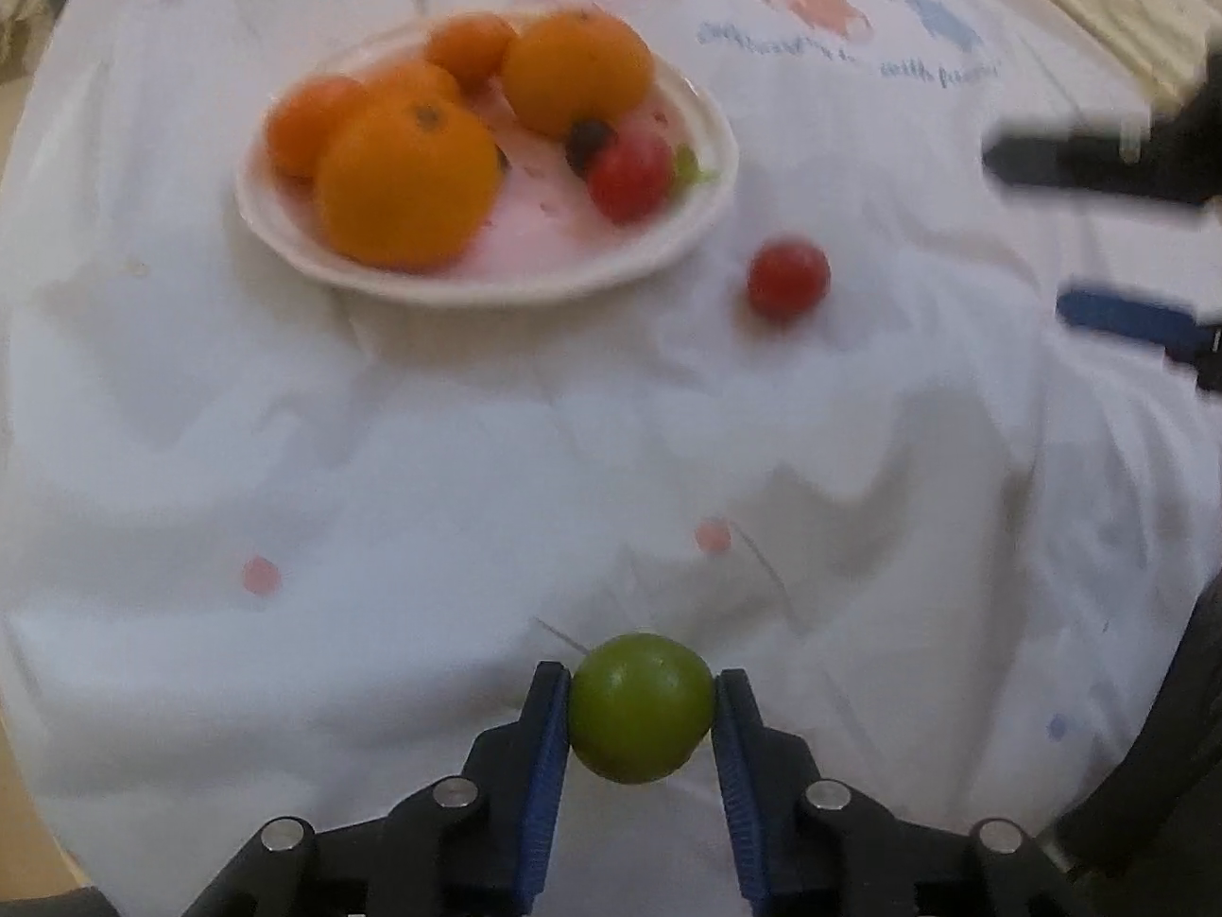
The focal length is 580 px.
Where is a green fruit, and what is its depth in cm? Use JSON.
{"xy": [643, 696], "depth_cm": 11.1}
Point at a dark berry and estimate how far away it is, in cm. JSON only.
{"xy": [590, 136], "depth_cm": 18.9}
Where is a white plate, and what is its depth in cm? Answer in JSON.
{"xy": [275, 209], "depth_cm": 14.8}
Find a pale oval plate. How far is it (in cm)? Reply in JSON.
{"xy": [542, 248], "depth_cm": 18.9}
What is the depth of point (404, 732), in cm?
13.2
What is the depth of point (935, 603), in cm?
16.8
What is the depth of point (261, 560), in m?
0.138
